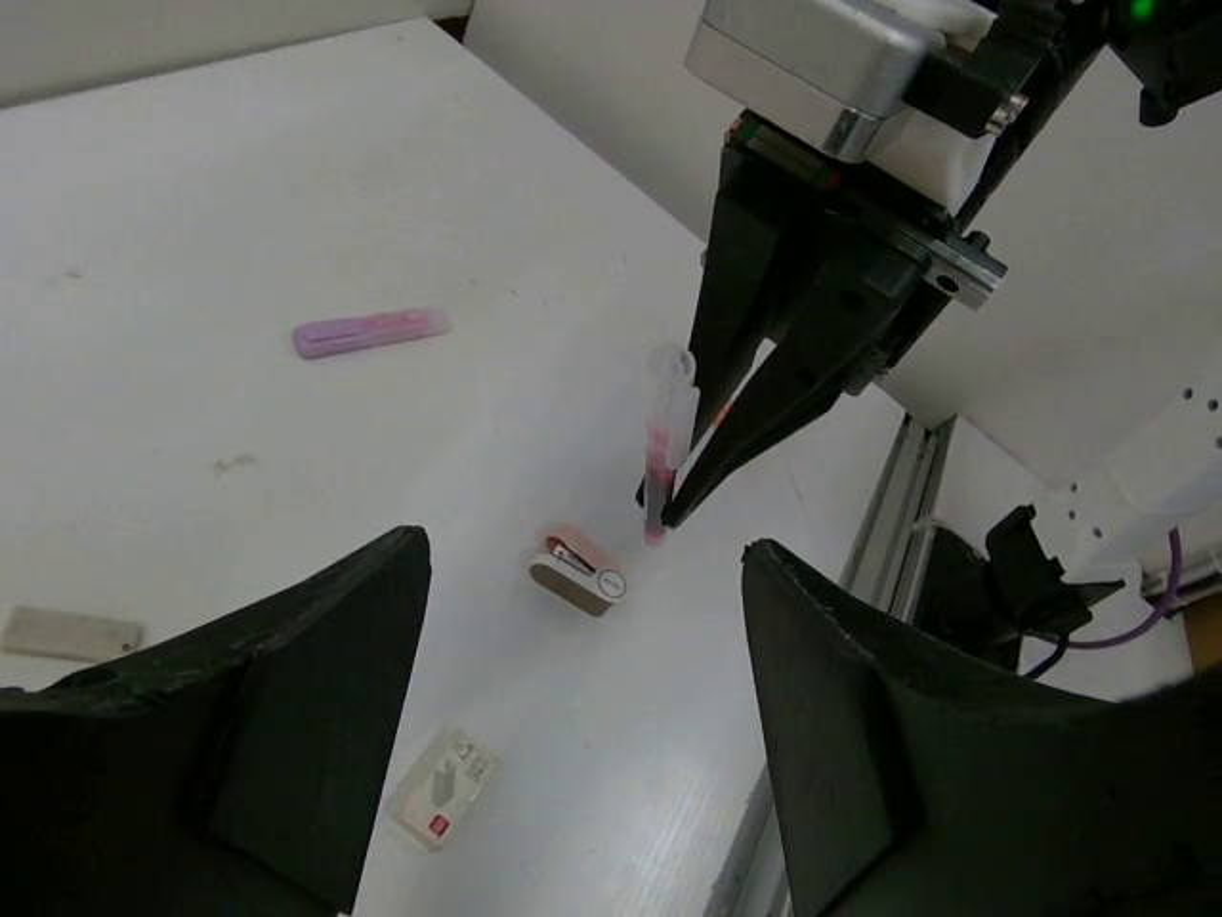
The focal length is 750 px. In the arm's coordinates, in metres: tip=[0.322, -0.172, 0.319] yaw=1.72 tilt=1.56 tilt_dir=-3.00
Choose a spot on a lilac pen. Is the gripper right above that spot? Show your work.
Lilac pen: pixel (337, 335)
Going straight down, the gripper lands at: (340, 849)
Gap right in the picture ≈ -0.078 m
Gap up in the picture ≈ 0.314 m
Picture right, in the arm's axes = (cos(yaw), sin(yaw)) = (cos(1.72), sin(1.72)) = (-0.149, 0.989)
Picture up, in the arm's axes = (-sin(yaw), cos(yaw)) = (-0.989, -0.149)
Move = gap right × picture right + gap up × picture up = -0.078 × (-0.149, 0.989) + 0.314 × (-0.989, -0.149) = (-0.299, -0.124) m
New position = tip + move = (0.322, -0.172) + (-0.299, -0.124) = (0.023, -0.296) m
Distance to move = √((-0.299)² + (-0.124)²) = 0.324 m
Lined up (within 0.02 m)? 0.324 ≥ 0.02, so no
